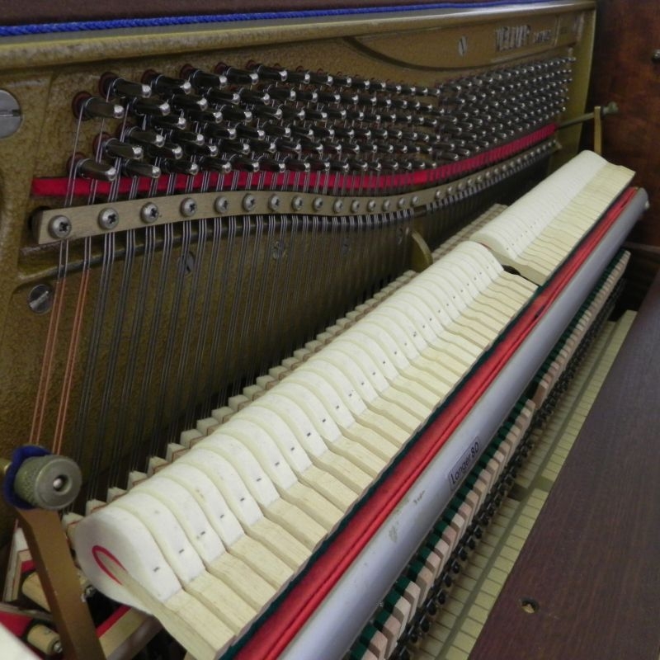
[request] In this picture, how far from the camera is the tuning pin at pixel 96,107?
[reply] About 50.7 cm.
